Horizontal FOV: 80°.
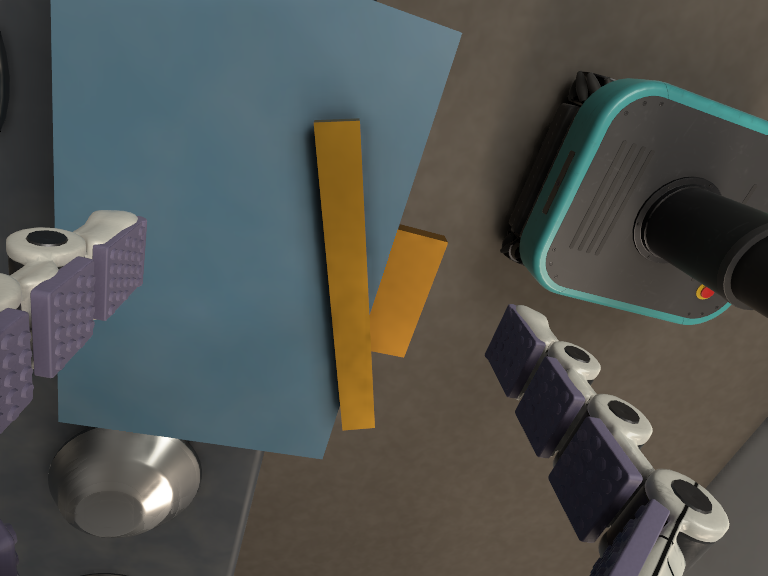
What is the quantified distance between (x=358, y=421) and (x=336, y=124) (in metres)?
0.173

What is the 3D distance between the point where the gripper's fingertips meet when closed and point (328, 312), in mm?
105

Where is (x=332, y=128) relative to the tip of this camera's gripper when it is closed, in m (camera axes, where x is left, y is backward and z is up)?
(0.006, -0.049, 0.071)

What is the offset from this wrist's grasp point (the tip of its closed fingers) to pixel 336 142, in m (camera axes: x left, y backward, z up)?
(0.005, -0.052, 0.066)

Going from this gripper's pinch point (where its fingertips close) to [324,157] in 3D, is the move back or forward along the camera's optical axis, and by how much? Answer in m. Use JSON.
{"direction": "forward", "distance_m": 0.055}

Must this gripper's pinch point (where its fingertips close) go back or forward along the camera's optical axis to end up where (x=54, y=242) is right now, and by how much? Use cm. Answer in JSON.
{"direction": "back", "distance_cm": 4.5}

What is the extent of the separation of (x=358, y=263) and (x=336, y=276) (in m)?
0.013

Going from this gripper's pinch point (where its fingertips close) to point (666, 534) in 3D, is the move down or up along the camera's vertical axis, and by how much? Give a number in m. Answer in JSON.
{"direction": "down", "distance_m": 0.043}

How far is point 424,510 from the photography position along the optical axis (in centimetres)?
174.0

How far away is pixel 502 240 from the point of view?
4.081 ft

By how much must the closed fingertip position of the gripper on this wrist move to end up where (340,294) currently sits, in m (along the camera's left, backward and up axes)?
(0.006, -0.087, -0.002)

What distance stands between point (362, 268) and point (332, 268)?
0.050 ft

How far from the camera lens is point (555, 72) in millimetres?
1058

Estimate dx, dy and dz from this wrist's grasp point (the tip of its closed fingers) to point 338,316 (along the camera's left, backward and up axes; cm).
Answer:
(0.8, -9.3, -1.4)

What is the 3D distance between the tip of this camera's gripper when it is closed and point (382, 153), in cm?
9.4

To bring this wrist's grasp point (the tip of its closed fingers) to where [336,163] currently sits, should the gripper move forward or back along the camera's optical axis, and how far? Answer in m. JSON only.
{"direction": "forward", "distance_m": 0.056}

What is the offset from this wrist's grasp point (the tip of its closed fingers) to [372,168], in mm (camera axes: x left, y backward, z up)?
(-11, -69, 59)

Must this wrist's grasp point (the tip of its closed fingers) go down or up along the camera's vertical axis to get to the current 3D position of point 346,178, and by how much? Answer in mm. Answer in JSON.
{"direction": "up", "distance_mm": 52}

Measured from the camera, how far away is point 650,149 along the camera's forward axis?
0.916 meters

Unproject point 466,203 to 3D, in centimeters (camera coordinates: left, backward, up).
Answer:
(-21.6, -118.6, 22.1)
